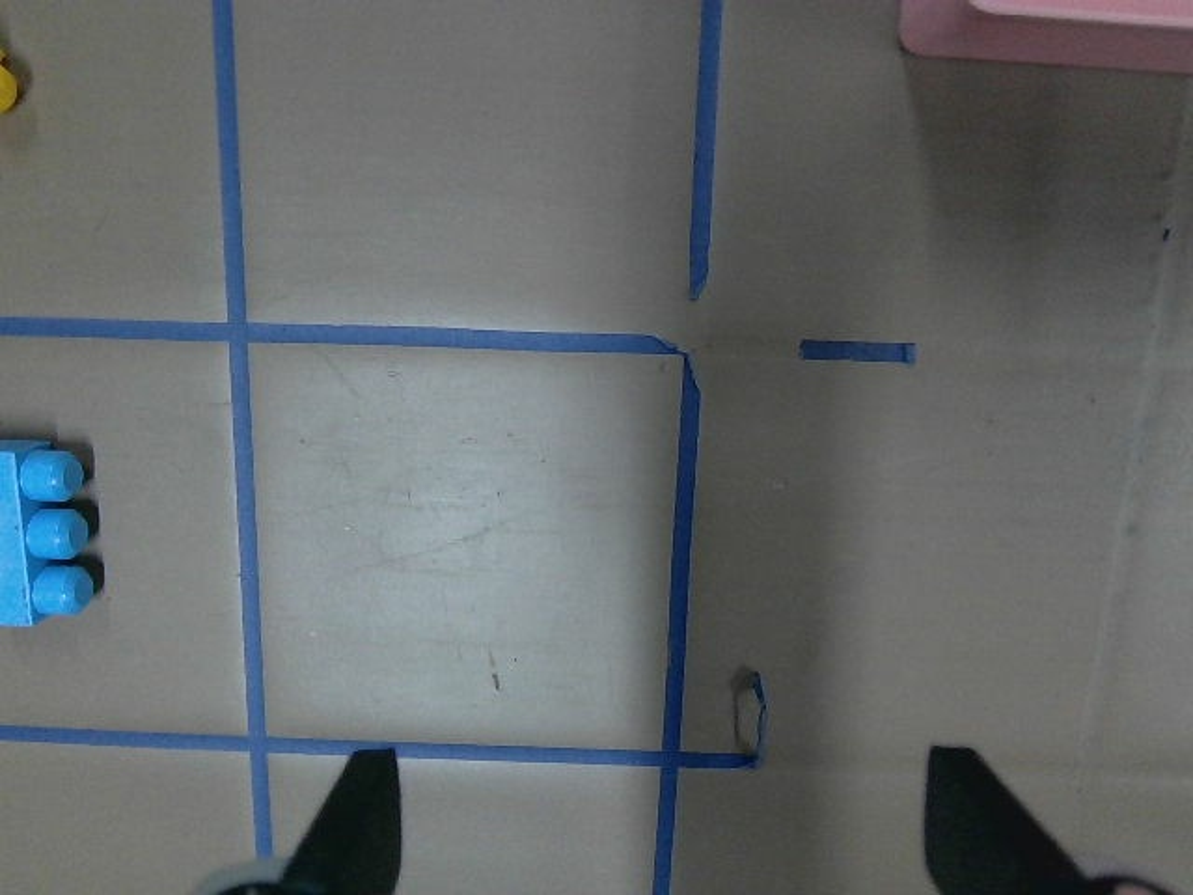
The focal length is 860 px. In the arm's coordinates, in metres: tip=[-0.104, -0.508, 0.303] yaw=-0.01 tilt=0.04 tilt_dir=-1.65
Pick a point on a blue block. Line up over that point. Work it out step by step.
Blue block: at (43, 532)
Spot straight below the gripper: (630, 466)
Error right in the image ~ -0.308 m
Error up in the image ~ -0.024 m
Image right, in the arm's axes = (cos(yaw), sin(yaw)) = (cos(-0.01), sin(-0.01)) = (1.000, -0.010)
Image up, in the arm's axes = (-sin(yaw), cos(yaw)) = (0.010, 1.000)
Move = error right * image right + error up * image up = -0.308 * (1.000, -0.010) + (-0.024) * (0.010, 1.000) = (-0.308, -0.021) m
Goal = tip + move = (-0.104, -0.508) + (-0.308, -0.021) = (-0.412, -0.529) m
Distance to move = sqrt((-0.308)**2 + (-0.021)**2) = 0.309 m
Lined up to begin with (within 0.02 m)? 0.309 >= 0.02, so no
